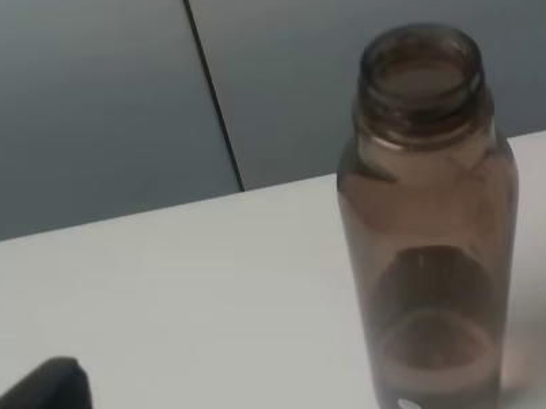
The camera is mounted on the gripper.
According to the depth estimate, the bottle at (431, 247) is 282 mm from the camera.
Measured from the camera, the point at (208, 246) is 489 mm away.
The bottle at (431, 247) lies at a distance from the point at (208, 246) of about 227 mm.
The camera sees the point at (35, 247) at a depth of 508 mm.
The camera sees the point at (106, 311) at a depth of 468 mm.
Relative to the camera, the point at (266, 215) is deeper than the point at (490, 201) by 224 mm.
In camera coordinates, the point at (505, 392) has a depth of 399 mm.
